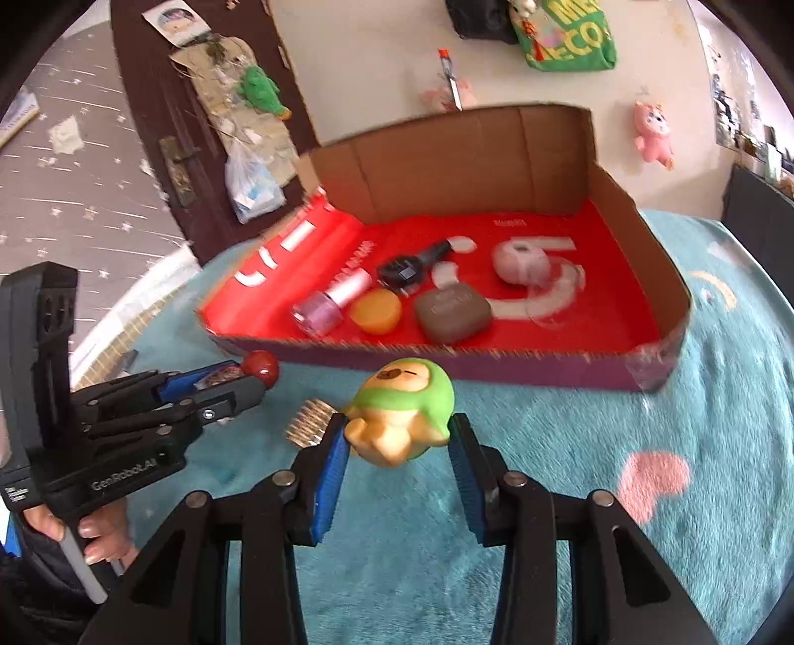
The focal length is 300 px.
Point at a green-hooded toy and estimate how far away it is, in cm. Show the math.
Position in the image: (401, 411)
Edges: (345, 436), (452, 388)
Apparent size = √((452 - 345)² + (436 - 388)²) = 117 px
Physical size ≈ 4.3 cm
Distance = focal length · physical size / apparent size = 300 · 4.3 / 117 = 11.0 cm
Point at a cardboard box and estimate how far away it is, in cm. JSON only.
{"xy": [522, 166], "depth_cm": 27.9}
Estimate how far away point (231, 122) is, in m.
0.74
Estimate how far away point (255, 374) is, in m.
0.16
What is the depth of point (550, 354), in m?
0.12
